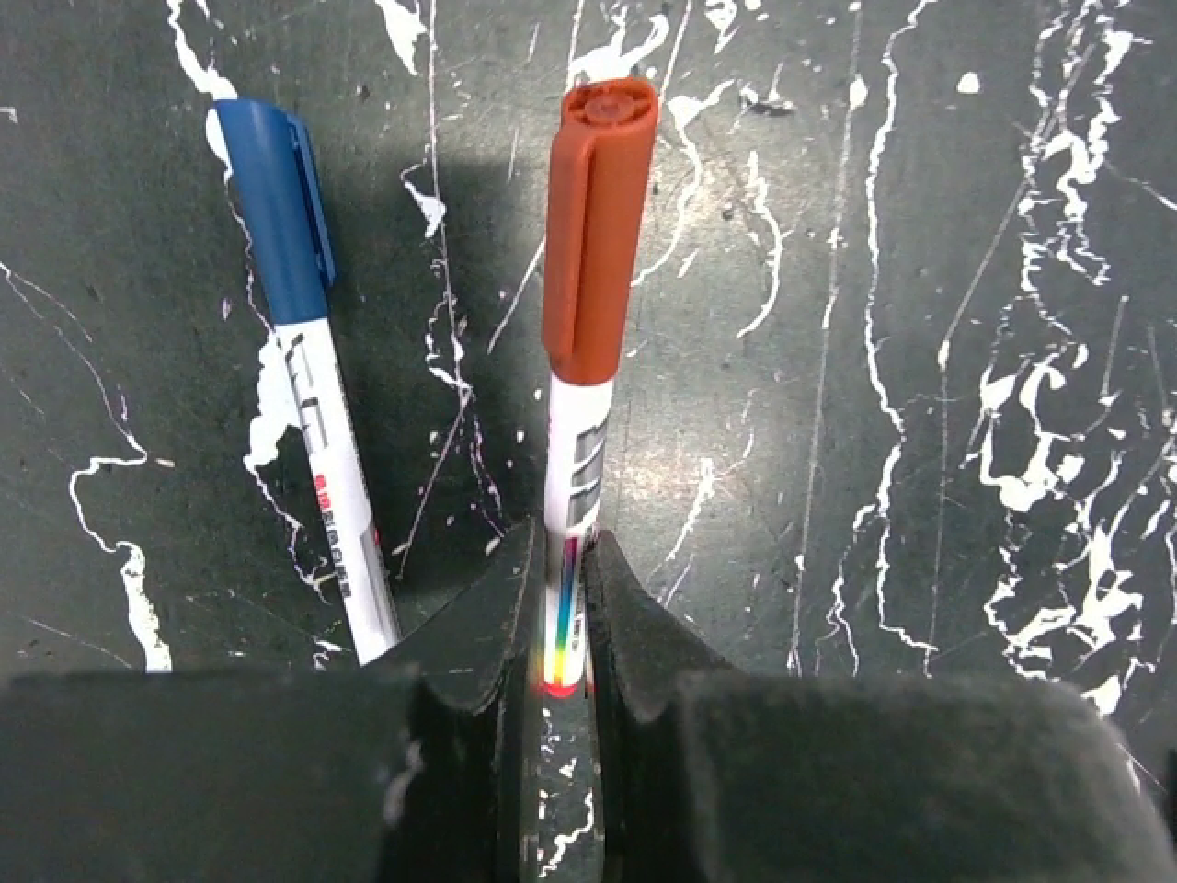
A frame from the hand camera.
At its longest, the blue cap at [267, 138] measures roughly 40 millimeters.
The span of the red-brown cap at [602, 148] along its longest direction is 41 millimeters.
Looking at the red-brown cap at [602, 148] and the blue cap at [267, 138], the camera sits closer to the red-brown cap.
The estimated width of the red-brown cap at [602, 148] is 12 millimeters.
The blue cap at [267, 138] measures 14 millimeters across.
